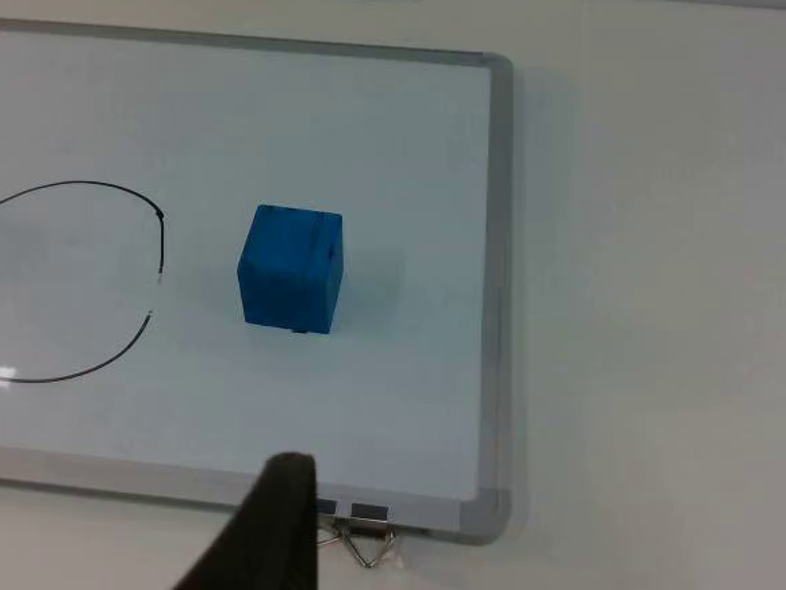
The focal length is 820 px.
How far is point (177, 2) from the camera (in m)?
0.699
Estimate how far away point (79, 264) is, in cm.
50.2
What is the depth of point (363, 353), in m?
0.458
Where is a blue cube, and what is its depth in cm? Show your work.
Pixel: (291, 264)
Endpoints: (280, 327), (301, 210)
Size in the image = √((301 - 280)² + (327 - 210)²) = 119 px
Actual size ≈ 6.7 cm
Depth = focal length × actual size / size in the image = 820 × 6.7 / 119 = 46.2 cm
